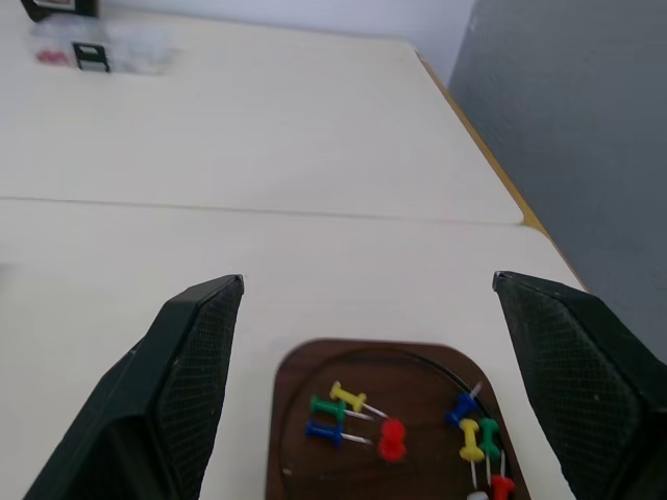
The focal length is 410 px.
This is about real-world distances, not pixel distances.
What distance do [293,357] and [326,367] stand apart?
0.054 ft

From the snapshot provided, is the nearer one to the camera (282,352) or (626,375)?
(626,375)

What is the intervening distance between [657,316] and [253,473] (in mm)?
377

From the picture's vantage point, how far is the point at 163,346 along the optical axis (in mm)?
66

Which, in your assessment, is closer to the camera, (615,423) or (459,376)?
(615,423)

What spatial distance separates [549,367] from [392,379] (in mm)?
125

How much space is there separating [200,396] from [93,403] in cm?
1.8

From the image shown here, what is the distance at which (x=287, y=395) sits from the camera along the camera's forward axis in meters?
0.183

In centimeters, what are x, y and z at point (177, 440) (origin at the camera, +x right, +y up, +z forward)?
(-2.3, -2.9, 6.3)

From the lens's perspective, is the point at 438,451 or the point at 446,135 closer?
the point at 438,451

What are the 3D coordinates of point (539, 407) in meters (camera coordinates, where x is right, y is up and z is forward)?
(0.042, -0.032, 0.082)

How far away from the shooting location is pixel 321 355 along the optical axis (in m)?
0.198

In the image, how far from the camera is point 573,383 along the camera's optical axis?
0.070m

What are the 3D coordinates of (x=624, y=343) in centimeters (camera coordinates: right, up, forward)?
(4.8, -1.5, 6.5)

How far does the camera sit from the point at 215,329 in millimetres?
81

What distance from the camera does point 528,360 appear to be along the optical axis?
3.39 inches

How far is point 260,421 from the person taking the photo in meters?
0.180

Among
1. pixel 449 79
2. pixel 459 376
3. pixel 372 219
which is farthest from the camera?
pixel 449 79

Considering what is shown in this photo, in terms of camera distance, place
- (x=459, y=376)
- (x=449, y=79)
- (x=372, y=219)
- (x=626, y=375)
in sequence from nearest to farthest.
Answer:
1. (x=626, y=375)
2. (x=459, y=376)
3. (x=372, y=219)
4. (x=449, y=79)

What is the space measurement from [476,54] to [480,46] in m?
0.013

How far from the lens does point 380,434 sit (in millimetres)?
176

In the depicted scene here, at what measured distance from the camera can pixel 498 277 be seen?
0.101 m

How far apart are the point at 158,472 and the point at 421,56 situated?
0.623m
